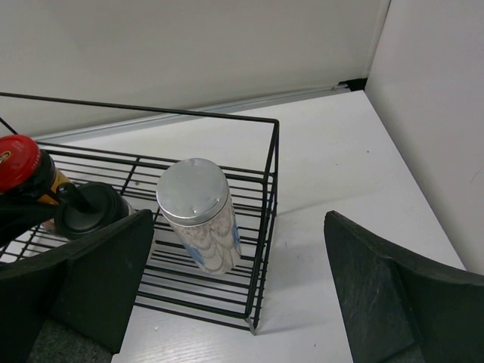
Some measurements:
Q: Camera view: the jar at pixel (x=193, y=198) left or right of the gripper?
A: I'm going with left.
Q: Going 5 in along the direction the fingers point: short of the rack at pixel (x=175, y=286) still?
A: no
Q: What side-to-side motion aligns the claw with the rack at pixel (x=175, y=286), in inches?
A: Something like 4.4 in to the left.
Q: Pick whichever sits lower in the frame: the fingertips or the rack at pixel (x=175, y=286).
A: The rack at pixel (x=175, y=286) is lower in the frame.
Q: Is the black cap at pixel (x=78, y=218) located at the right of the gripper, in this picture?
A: no
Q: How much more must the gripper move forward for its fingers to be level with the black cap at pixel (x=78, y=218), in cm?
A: Around 6.4 cm forward.
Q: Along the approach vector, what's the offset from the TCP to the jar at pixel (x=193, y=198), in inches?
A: 2.2 in forward.
